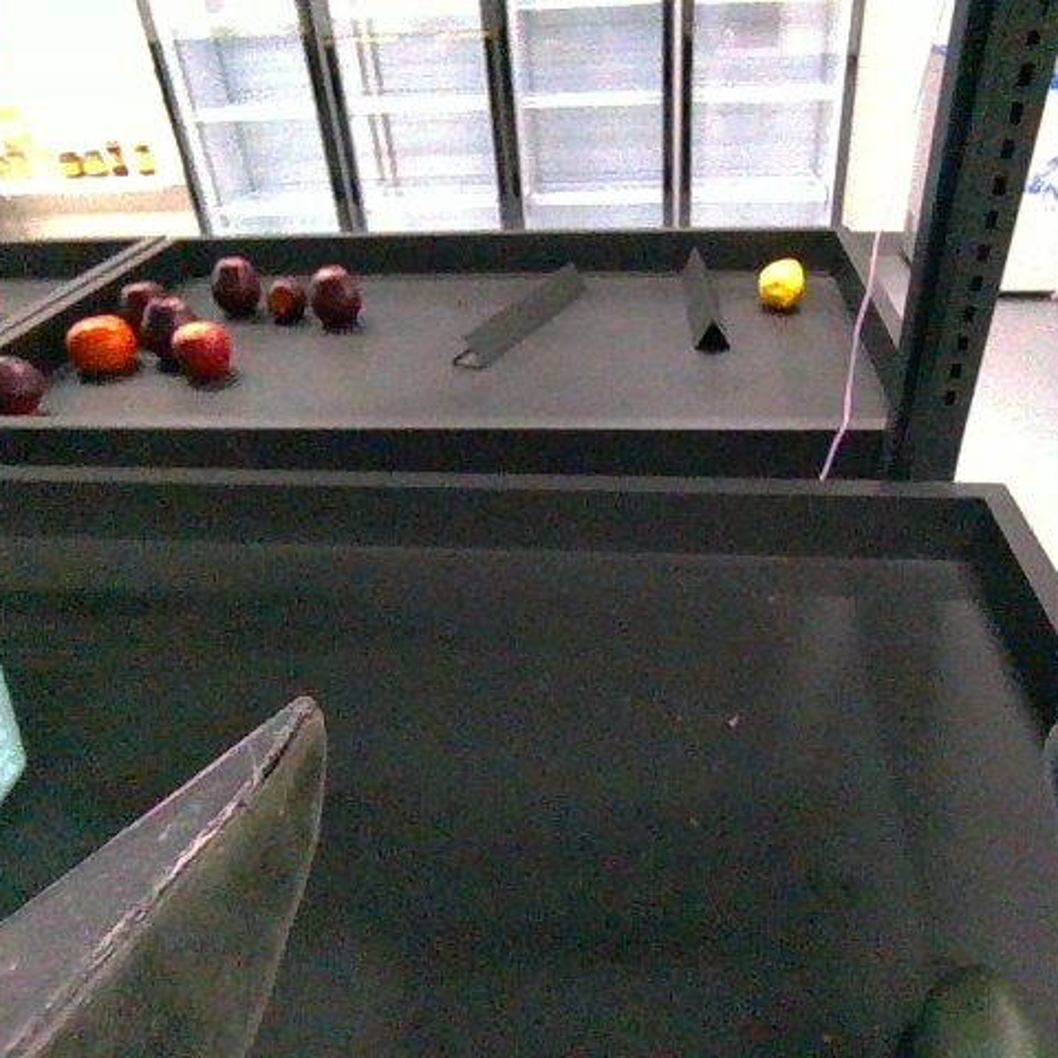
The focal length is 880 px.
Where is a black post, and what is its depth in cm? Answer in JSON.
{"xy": [1001, 54], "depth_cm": 59.7}
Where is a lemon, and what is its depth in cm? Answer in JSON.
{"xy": [781, 281], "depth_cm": 132.4}
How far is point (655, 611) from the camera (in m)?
0.752
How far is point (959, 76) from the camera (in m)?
0.620
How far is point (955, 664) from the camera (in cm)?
69.3
